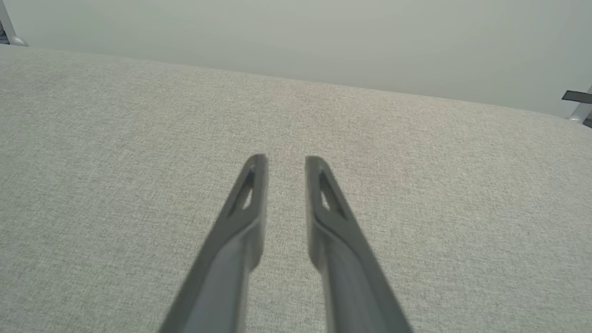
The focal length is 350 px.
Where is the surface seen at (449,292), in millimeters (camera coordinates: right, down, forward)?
(101, 82, 245)

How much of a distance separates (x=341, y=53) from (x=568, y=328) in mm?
526

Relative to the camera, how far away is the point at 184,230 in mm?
253

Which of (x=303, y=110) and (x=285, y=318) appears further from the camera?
(x=303, y=110)

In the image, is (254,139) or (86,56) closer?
(254,139)

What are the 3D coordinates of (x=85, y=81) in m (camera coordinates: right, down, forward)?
(-0.247, -0.099, 0.388)

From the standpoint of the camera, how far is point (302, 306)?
227mm

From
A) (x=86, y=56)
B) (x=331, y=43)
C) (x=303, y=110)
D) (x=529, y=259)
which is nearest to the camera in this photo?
(x=529, y=259)

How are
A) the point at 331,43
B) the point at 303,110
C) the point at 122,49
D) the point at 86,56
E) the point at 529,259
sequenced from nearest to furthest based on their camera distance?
the point at 529,259
the point at 303,110
the point at 86,56
the point at 331,43
the point at 122,49

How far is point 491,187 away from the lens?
0.325 metres

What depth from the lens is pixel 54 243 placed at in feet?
0.768

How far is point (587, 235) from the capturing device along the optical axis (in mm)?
298

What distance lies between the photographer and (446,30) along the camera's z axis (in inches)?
23.58

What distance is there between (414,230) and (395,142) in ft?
0.365

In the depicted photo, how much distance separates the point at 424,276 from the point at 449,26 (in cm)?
49.7

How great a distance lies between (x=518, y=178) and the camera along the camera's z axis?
1.117ft

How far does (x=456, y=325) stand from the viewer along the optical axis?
0.757 ft

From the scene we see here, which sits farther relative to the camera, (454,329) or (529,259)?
(529,259)

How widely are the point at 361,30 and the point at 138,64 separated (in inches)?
15.15

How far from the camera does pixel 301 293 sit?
0.761 feet

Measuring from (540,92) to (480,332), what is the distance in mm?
596

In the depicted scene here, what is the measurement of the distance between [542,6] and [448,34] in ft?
0.469

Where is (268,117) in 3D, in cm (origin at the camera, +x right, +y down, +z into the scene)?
(-2.9, -5.2, 36.6)
